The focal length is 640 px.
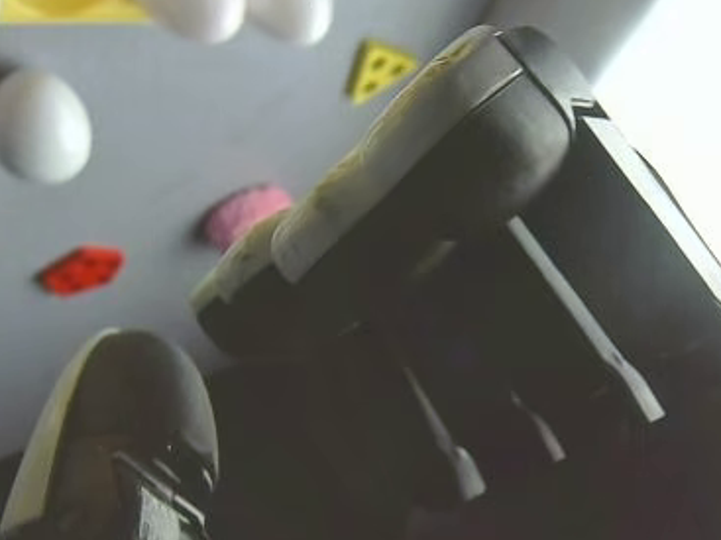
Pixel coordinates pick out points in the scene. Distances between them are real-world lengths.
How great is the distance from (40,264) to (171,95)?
141mm

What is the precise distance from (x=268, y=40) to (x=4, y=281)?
0.21 m

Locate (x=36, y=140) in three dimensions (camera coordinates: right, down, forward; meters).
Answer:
(-0.131, -0.052, 0.297)

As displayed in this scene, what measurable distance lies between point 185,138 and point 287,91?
0.217 ft

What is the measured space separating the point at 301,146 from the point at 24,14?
0.23m

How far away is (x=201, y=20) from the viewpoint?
0.26 meters

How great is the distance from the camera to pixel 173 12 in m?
0.26

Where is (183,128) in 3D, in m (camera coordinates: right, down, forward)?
(-0.096, -0.077, 0.391)

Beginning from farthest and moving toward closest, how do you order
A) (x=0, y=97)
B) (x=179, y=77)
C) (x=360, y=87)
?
(x=360, y=87) → (x=179, y=77) → (x=0, y=97)

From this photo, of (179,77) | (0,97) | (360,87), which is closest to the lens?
(0,97)

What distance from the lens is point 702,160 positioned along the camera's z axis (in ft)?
1.26

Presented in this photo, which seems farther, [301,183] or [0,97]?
[301,183]

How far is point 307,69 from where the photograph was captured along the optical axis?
406 millimetres

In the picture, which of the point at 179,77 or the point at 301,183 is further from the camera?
the point at 301,183

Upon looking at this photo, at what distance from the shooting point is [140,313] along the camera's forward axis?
1.801 ft

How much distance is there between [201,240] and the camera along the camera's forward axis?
0.51 metres

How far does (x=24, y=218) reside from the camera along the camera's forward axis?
0.38 m

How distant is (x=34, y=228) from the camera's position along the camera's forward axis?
0.40 meters

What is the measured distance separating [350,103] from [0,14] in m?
0.24

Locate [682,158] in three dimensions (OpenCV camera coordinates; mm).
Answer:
(205, -73, 392)

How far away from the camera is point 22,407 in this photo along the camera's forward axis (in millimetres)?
568

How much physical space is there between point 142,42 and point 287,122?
0.12 meters
